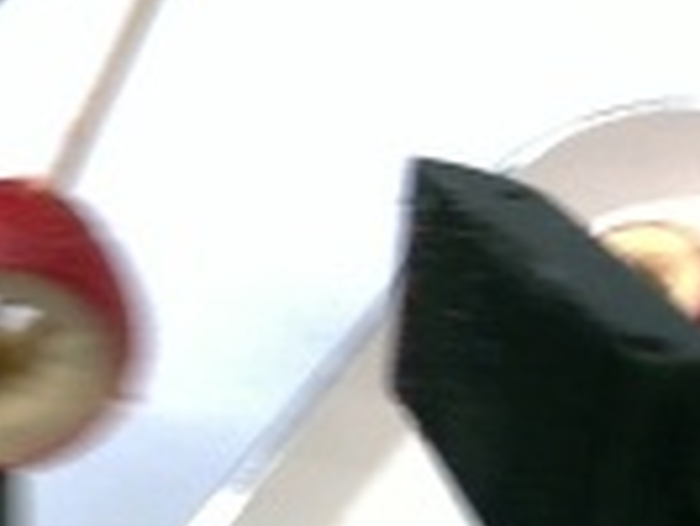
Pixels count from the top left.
depth at the surface at [597, 186] = 0.228 metres
the surface at [418, 323] camera distance = 0.100 metres
nearest pick (the surface at [692, 186], the surface at [455, 402]) = the surface at [455, 402]
the surface at [213, 113] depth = 0.333 metres
